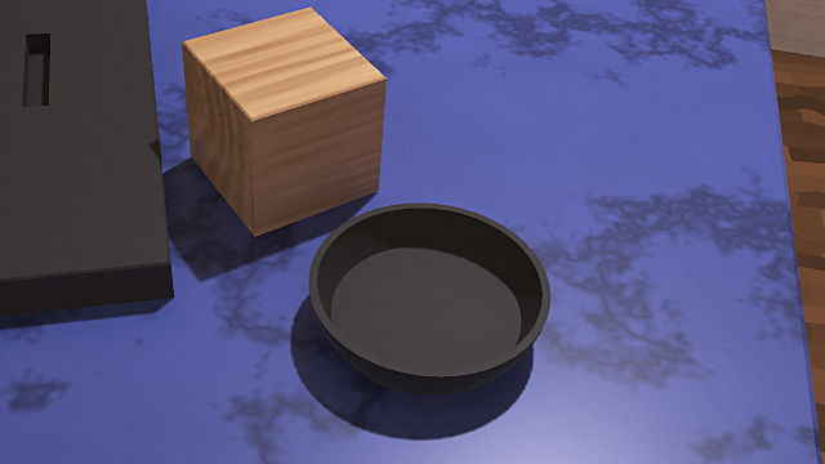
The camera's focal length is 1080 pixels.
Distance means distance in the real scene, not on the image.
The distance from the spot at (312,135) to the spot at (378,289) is 4.1 centimetres.
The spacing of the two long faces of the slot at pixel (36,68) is 0.7 centimetres.
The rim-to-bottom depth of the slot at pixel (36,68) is 0.6 centimetres.
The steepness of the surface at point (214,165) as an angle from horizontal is 90°.
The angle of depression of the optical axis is 42°.
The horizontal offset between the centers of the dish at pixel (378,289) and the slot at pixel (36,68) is 13.5 centimetres.
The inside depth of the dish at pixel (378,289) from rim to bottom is 1.0 centimetres.
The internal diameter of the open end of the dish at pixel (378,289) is 5.3 centimetres.
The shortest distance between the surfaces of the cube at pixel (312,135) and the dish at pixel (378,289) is 1.8 centimetres.
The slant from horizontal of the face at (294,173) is 90°.
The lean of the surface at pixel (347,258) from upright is 25°.
